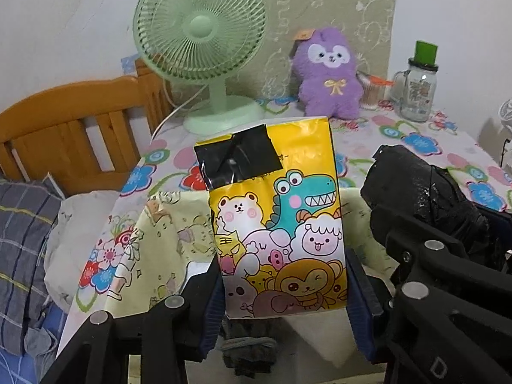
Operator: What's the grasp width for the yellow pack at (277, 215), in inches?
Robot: Maybe 1.9in.
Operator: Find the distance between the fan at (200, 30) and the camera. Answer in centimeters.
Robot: The depth is 32.1cm.
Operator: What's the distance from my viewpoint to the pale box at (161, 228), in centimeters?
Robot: Looks like 20.1cm.
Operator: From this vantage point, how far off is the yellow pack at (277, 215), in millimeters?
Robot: Maybe 92mm.
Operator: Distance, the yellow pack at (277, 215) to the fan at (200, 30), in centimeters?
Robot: Just about 34.7cm.
